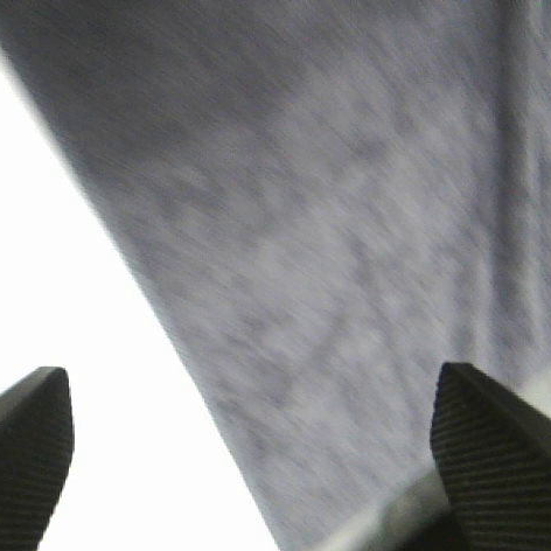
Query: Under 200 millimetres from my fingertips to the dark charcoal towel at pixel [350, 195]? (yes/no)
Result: yes
